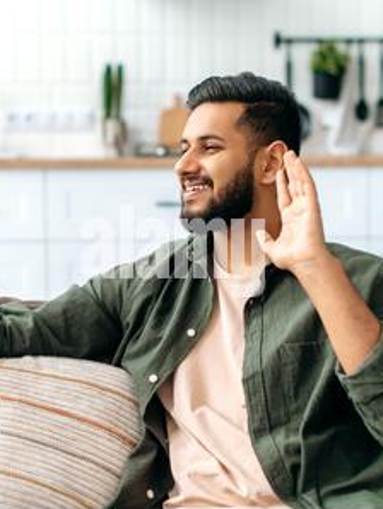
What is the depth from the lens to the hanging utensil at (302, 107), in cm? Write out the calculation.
Opposite edges: (284, 46), (309, 136)
Actual size parallel to the image plane ≈ 33.7 cm
Size in pixels = √((309 - 284)² + (136 - 46)²) = 93 px
Focal length ≈ 1110 px
Distance from the camera = focal length · actual size / size in pixels = 1110 · 33.7 / 93 = 402.2 cm
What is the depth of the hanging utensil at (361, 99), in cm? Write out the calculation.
Opposite edges: (361, 42), (361, 121)
Actual size parallel to the image plane ≈ 28.9 cm
Size in pixels = 121 - 42 = 79 px
Distance from the camera = focal length · actual size / size in pixels = 1110 · 28.9 / 79 = 406.1 cm
